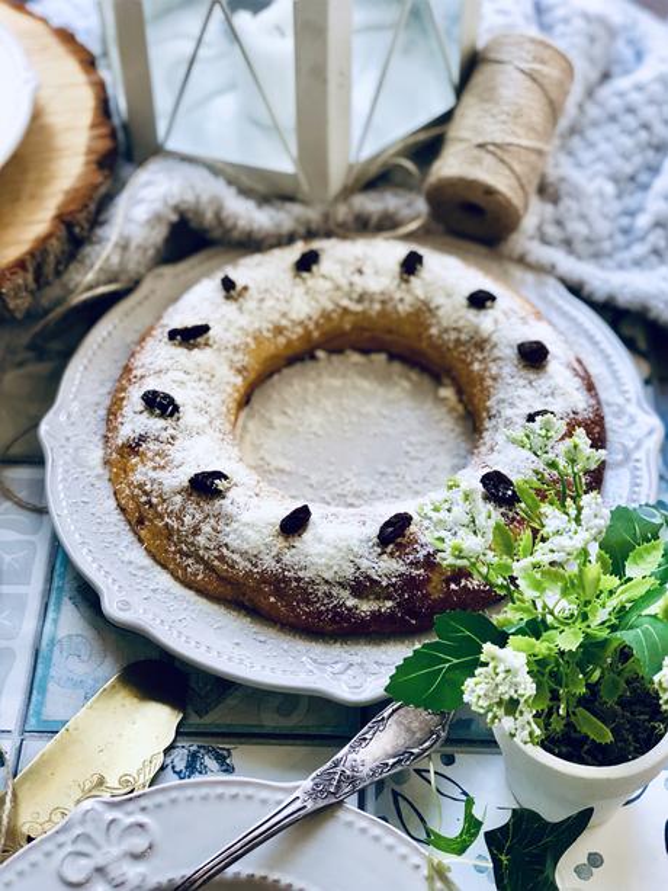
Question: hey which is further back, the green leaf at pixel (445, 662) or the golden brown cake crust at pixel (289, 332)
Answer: The golden brown cake crust is further.

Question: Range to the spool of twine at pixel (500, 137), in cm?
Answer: Maybe 96.9 centimeters.

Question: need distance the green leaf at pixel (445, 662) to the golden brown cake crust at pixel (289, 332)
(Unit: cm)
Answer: Close to 26.5 centimeters.

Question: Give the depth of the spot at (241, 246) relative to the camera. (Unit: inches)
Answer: 39.2 inches from the camera.

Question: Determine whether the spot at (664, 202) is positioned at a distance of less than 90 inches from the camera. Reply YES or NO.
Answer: YES.

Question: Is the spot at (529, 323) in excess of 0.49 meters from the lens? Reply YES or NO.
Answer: YES.

